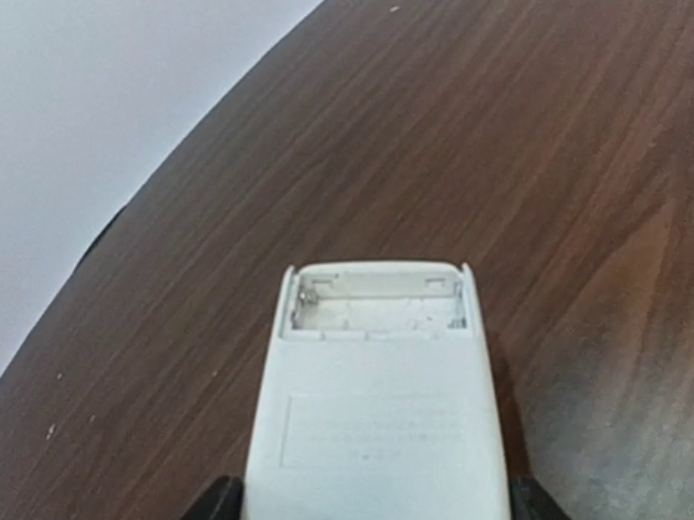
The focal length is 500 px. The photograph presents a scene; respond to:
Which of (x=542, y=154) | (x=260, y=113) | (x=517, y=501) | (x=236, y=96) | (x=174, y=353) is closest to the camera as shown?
(x=517, y=501)

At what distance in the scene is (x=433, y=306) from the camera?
138 mm

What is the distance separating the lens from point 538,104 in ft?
0.694

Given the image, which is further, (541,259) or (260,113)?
(260,113)

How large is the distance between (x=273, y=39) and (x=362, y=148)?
0.311m

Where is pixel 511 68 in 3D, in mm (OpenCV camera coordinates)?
(86, -101, 239)

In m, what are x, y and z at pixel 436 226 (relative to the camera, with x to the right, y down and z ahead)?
(0.037, -0.014, 0.201)

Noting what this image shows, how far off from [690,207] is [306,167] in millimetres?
208

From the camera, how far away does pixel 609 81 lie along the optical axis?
19.4cm

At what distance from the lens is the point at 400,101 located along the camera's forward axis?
10.88 inches

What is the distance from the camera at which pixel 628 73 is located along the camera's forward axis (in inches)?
7.47

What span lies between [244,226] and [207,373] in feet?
0.313

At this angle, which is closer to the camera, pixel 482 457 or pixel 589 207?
pixel 482 457

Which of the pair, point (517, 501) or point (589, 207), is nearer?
point (517, 501)

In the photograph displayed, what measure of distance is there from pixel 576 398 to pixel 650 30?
18.9cm

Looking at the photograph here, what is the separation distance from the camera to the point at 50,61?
38.8 cm

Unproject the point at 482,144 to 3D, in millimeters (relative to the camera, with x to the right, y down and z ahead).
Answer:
(62, -53, 217)

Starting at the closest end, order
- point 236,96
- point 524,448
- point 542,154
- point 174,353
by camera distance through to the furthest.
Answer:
1. point 524,448
2. point 542,154
3. point 174,353
4. point 236,96

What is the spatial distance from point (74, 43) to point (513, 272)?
44.6cm

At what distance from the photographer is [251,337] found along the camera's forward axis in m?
0.224

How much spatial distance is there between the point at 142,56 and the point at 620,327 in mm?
474

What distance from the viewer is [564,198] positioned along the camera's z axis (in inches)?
6.78

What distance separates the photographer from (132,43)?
429 millimetres
